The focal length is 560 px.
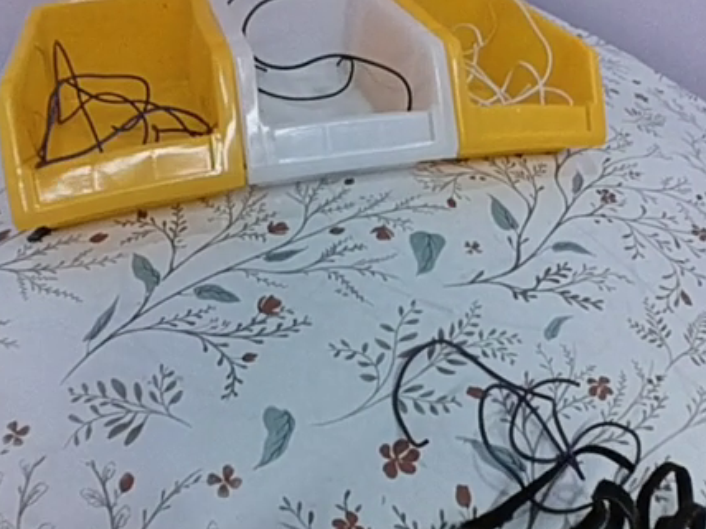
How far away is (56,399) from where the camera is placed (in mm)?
212

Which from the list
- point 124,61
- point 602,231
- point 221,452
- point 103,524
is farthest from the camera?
point 124,61

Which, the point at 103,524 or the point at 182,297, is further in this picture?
the point at 182,297

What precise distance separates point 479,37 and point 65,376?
369 mm

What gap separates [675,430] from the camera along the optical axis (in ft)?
0.743

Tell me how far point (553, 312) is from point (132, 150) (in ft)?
0.739

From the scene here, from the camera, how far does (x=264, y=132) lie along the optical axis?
276 mm

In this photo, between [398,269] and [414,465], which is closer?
[414,465]

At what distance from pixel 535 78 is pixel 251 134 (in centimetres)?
22.4

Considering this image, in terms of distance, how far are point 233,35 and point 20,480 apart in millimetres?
239

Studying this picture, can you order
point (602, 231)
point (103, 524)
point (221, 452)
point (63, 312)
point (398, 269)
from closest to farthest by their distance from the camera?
point (103, 524)
point (221, 452)
point (63, 312)
point (398, 269)
point (602, 231)

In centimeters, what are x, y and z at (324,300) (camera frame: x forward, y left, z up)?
(26.3, 1.4, -1.7)

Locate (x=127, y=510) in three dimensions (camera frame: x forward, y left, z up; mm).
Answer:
(184, 85, -89)

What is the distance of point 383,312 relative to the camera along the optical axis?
0.862ft

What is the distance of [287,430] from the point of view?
21.4 centimetres

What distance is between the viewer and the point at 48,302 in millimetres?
247

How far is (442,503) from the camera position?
198 millimetres

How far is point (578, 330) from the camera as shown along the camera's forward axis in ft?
0.873

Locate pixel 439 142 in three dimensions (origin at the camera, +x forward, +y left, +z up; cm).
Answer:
(30.9, -4.8, 6.9)

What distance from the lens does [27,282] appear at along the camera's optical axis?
10.00 inches

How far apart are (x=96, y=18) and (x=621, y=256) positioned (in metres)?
0.377

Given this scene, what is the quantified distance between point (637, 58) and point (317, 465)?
647mm

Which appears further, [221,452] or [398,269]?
[398,269]
